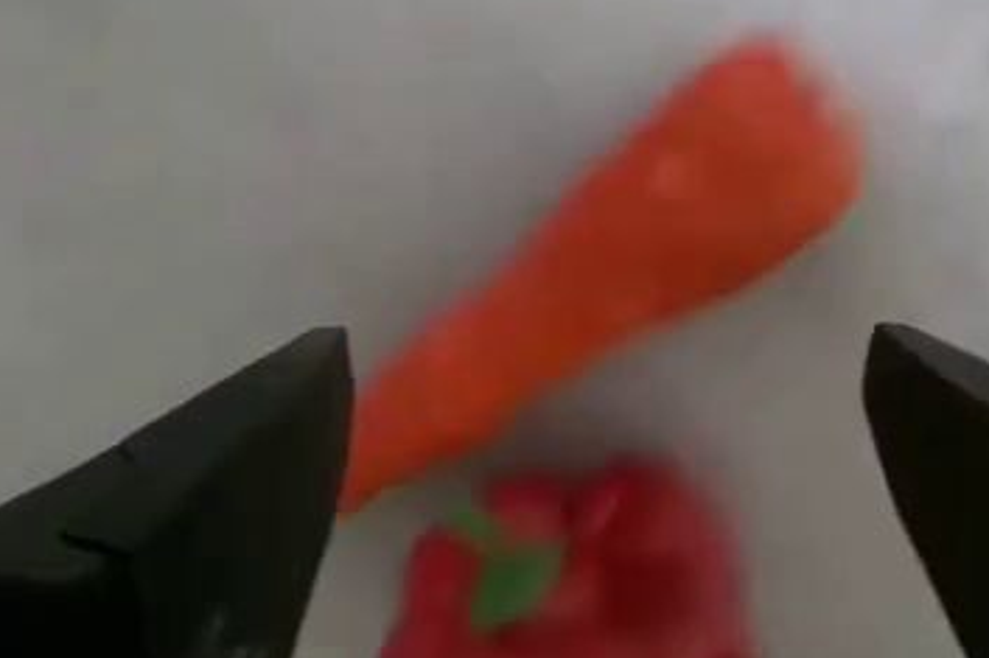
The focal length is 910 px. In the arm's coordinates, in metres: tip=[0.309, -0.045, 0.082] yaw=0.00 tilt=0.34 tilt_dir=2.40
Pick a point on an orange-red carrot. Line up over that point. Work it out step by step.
Orange-red carrot: at (724, 186)
Going straight down, the gripper lands at: (661, 271)
Error right in the picture ~ 0.011 m
Error up in the picture ~ 0.017 m
Picture right, in the arm's axes = (cos(yaw), sin(yaw)) = (cos(0.00), sin(0.00)) = (1.000, 0.000)
Picture up, in the arm's axes = (-sin(yaw), cos(yaw)) = (0.000, 1.000)
Move = error right * picture right + error up * picture up = 0.011 * (1.000, 0.000) + 0.017 * (0.000, 1.000) = (0.011, 0.017) m
New position = tip + move = (0.309, -0.045) + (0.011, 0.017) = (0.320, -0.028) m
Distance to move = sqrt(0.011**2 + 0.017**2) = 0.02025 m
Already lined up (within 0.02 m)? 0.02025 >= 0.02, so no
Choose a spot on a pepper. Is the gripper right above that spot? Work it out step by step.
Pepper: at (575, 592)
Going straight down, the gripper lands at: (661, 271)
Error right in the picture ~ -0.011 m
Error up in the picture ~ -0.053 m
Picture right, in the arm's axes = (cos(yaw), sin(yaw)) = (cos(0.00), sin(0.00)) = (1.000, 0.000)
Picture up, in the arm's axes = (-sin(yaw), cos(yaw)) = (0.000, 1.000)
Move = error right * picture right + error up * picture up = -0.011 * (1.000, 0.000) + (-0.053) * (0.000, 1.000) = (-0.011, -0.053) m
New position = tip + move = (0.309, -0.045) + (-0.011, -0.053) = (0.298, -0.098) m
Distance to move = sqrt((-0.011)**2 + (-0.053)**2) = 0.054 m
Lined up (within 0.02 m)? 0.054 >= 0.02, so no
